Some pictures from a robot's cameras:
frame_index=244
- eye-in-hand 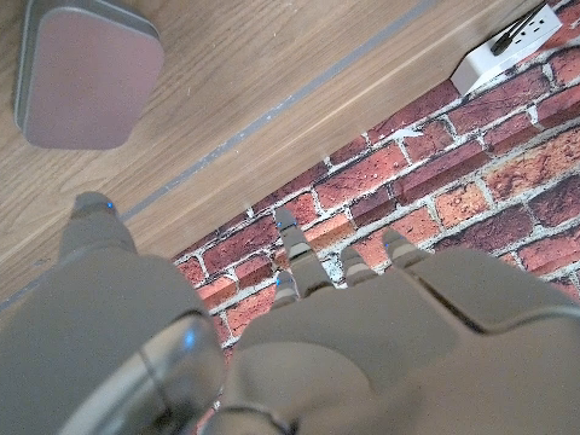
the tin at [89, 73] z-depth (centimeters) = 14.8
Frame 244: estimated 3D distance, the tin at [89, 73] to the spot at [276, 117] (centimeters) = 20.4
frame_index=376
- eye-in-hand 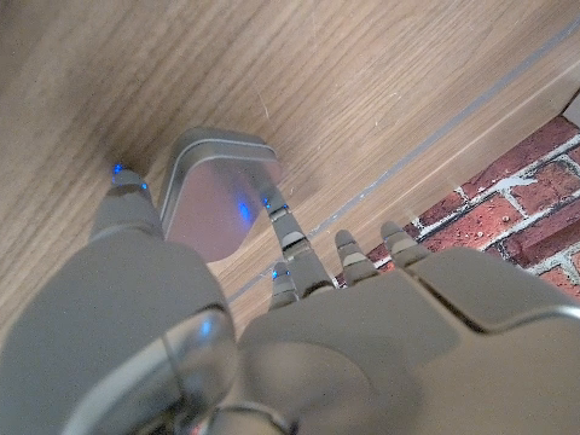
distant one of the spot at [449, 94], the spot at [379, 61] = spot at [449, 94]
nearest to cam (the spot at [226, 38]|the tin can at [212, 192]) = spot at [226, 38]
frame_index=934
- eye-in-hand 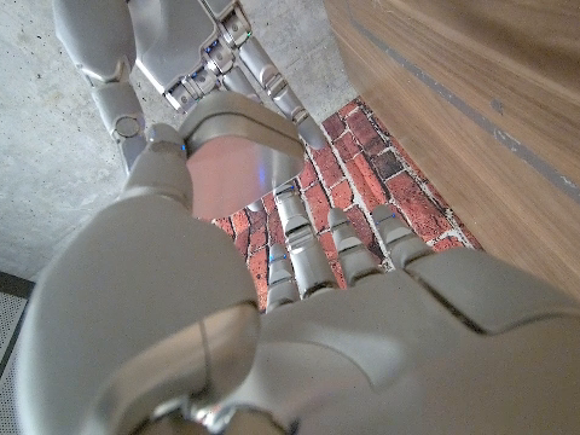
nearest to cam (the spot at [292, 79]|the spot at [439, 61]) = spot at [439, 61]
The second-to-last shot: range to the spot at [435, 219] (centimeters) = 49.8
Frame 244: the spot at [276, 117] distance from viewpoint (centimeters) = 32.5
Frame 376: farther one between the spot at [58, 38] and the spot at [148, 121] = spot at [148, 121]
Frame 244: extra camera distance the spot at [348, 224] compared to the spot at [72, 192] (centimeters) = 29.2
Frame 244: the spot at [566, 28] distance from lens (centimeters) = 48.9
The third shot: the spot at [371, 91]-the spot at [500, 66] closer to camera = spot at [500, 66]
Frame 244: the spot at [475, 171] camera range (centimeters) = 50.9
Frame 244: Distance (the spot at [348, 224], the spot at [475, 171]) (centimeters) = 24.7
